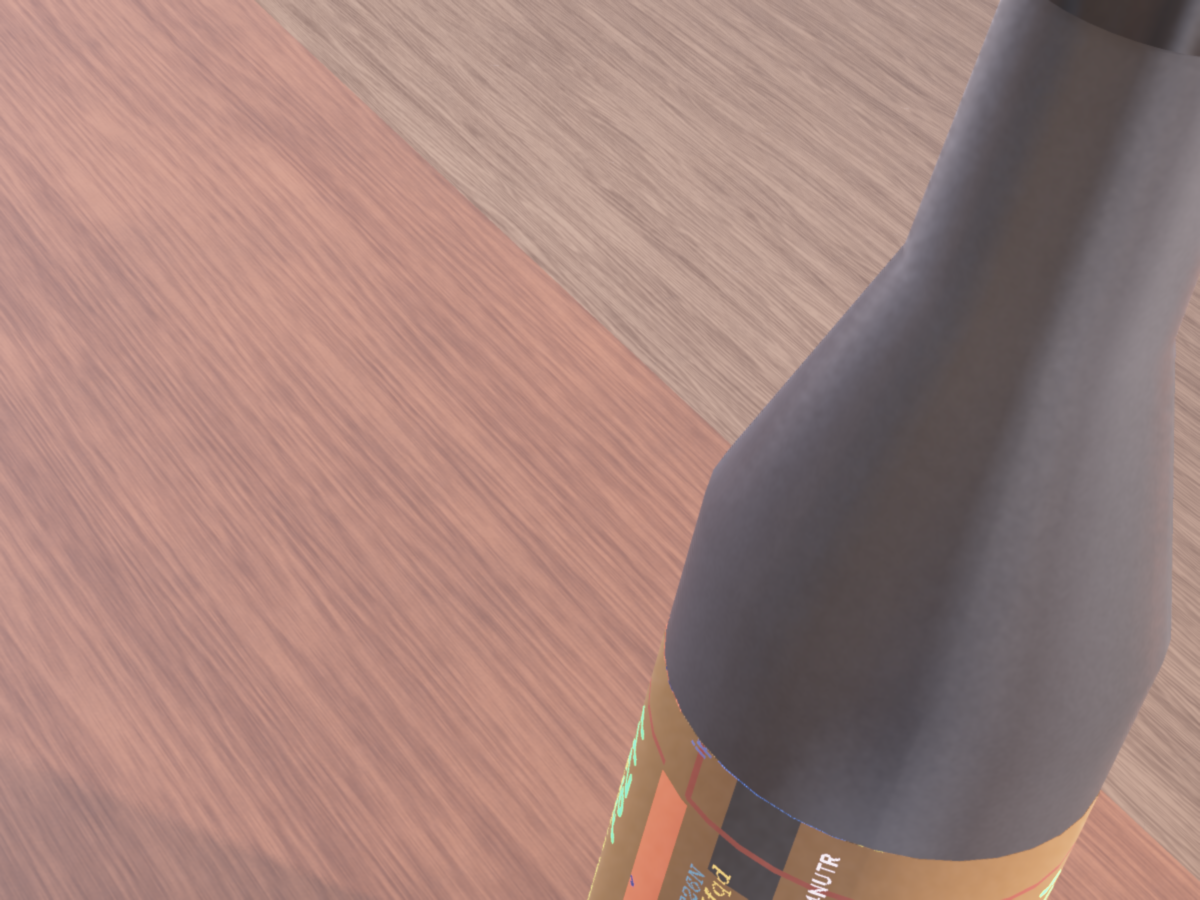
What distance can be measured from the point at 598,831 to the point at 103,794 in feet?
0.310

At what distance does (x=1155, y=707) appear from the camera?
1508mm

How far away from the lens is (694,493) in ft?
1.572

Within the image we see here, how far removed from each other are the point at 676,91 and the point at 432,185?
5.446 feet

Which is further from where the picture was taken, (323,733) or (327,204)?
(327,204)

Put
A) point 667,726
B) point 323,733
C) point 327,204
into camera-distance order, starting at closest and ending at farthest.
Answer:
point 667,726, point 323,733, point 327,204

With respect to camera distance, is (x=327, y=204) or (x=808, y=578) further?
(x=327, y=204)

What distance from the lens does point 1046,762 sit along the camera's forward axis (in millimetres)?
230

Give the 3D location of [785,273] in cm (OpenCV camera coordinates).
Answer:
(18.0, -17.2, 192.3)

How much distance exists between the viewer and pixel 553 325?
0.526 metres

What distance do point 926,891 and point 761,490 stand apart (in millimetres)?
54

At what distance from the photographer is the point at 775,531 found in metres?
0.230

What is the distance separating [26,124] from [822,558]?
395 millimetres

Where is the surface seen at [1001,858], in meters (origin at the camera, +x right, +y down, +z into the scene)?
(0.049, 0.049, 0.240)

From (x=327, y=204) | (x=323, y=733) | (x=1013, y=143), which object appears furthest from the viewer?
(x=327, y=204)

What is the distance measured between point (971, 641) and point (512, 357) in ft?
0.987

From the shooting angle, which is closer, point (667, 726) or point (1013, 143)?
point (1013, 143)

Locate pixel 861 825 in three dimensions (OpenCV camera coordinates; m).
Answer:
(0.031, 0.045, 0.235)

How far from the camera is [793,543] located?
0.746ft

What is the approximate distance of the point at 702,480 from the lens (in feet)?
1.588

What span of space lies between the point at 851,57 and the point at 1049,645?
2.209 meters

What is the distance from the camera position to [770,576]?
22.9 centimetres

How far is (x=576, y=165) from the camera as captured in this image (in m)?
2.015
